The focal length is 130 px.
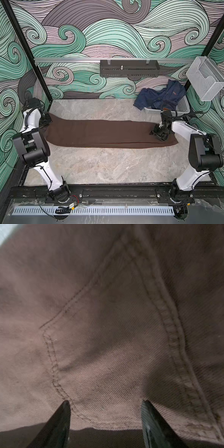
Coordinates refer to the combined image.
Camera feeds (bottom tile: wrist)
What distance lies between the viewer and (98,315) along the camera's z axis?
93mm

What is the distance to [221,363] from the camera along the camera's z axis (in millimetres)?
76

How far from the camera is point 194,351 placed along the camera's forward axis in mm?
80

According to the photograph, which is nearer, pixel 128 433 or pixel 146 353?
pixel 146 353

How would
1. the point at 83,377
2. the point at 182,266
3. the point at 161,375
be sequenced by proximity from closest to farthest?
the point at 182,266
the point at 161,375
the point at 83,377

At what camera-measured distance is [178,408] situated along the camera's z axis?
9.1 cm

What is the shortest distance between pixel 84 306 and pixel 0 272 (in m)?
0.071

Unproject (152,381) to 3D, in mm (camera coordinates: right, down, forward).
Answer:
(29, 31, 96)

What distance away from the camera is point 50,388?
0.441 ft

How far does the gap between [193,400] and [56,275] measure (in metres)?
0.119

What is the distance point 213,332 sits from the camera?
0.072 m

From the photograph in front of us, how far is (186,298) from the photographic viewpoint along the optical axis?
7.3 cm

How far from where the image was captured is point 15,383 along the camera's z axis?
151 mm

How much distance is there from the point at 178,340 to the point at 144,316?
2.4 centimetres

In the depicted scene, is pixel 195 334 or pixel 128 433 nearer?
pixel 195 334

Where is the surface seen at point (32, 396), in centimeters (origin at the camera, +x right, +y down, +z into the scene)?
(-9.7, 6.9, 15.0)

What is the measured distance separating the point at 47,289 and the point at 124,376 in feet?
0.278
